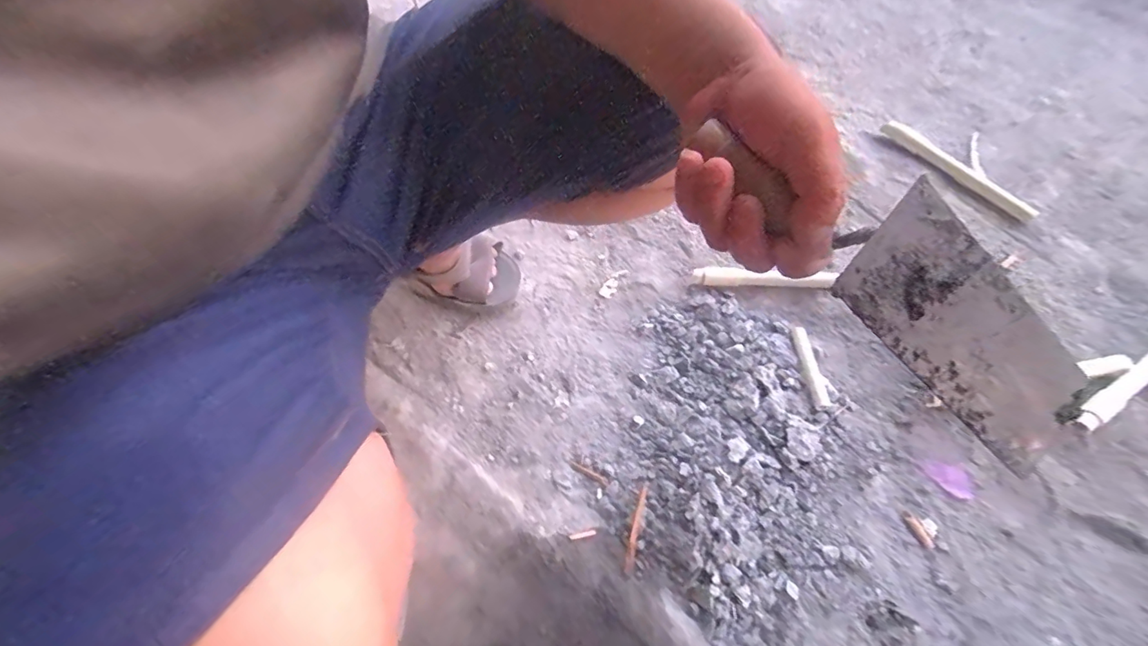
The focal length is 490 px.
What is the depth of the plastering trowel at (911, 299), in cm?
25.3
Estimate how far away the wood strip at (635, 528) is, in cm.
52.8
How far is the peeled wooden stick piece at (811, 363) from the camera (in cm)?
60.5
